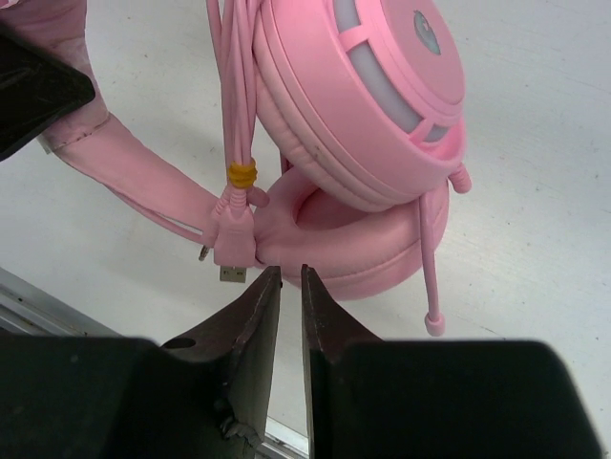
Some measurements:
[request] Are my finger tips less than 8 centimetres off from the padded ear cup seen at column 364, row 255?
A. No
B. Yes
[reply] B.
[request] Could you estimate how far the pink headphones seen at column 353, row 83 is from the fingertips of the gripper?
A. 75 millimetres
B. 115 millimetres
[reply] A.
